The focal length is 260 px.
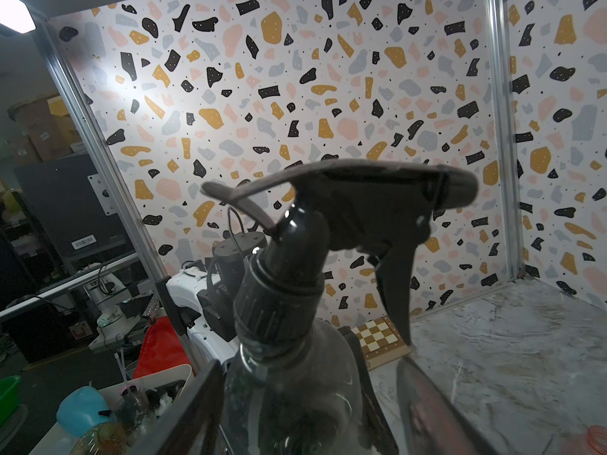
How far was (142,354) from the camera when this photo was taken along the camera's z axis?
0.786 meters

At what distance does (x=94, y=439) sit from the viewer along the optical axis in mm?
543

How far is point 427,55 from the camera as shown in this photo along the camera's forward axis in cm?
65.6

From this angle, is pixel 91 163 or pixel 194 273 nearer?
pixel 194 273

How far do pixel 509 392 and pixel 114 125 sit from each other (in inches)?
40.03

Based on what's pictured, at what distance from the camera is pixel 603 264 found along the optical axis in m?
0.562

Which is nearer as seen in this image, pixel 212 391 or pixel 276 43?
pixel 212 391

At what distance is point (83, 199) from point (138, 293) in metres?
0.291

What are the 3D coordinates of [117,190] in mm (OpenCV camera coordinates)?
(-459, -85, 642)

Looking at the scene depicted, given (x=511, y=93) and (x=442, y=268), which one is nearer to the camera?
(x=511, y=93)

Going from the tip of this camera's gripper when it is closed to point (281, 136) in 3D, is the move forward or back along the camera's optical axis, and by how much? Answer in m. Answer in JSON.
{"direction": "forward", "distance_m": 0.587}

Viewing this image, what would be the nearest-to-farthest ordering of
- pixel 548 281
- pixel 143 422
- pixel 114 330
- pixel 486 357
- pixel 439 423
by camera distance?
pixel 439 423 → pixel 486 357 → pixel 143 422 → pixel 548 281 → pixel 114 330

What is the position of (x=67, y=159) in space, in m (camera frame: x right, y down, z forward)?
(-0.636, -0.171, 0.707)

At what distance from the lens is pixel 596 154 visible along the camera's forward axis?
0.518 m

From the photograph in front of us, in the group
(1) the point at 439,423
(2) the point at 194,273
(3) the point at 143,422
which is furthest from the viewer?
(3) the point at 143,422

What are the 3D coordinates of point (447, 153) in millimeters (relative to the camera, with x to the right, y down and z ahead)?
(413, -198, 715)

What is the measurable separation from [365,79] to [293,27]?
0.215 meters

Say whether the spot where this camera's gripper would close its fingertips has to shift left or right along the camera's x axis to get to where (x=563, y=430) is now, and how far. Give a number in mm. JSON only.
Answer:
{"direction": "right", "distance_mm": 422}

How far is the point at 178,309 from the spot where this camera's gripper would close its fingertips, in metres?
0.497

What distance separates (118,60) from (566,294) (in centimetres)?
124.3

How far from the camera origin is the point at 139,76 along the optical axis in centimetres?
62.0

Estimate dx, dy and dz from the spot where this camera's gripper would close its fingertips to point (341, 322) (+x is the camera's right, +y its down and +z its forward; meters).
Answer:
(0.119, 0.228, 0.709)

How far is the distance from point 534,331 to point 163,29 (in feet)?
3.584

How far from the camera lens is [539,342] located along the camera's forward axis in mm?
550

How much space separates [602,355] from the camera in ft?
1.596

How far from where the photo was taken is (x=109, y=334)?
115.1cm
